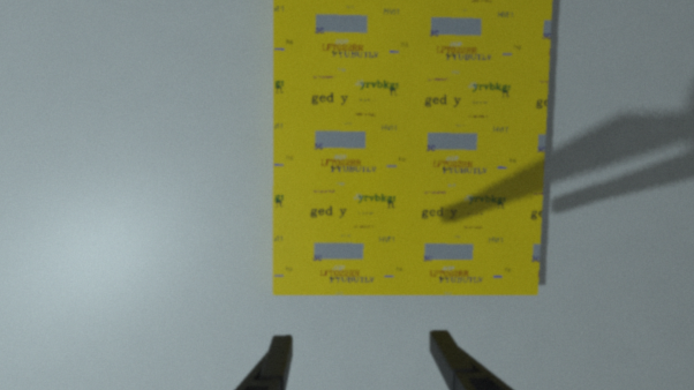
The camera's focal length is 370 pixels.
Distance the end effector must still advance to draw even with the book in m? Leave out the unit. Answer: 0.095
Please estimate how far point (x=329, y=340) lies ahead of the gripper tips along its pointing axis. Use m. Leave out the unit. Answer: 0.110
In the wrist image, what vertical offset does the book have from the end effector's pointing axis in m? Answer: up 0.108
